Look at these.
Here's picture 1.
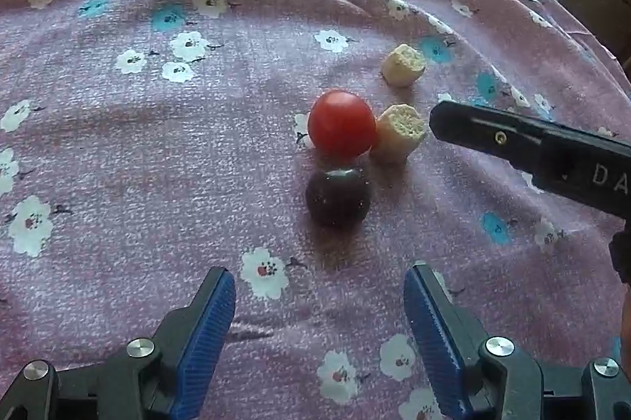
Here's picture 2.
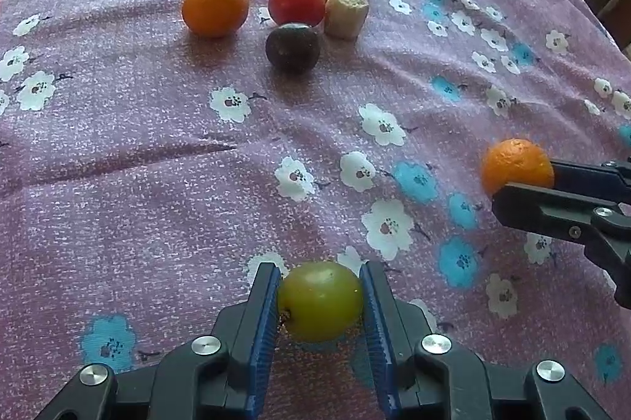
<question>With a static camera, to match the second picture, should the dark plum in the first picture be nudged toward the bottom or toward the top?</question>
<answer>Toward the top.</answer>
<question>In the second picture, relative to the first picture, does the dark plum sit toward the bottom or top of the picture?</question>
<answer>Top.</answer>
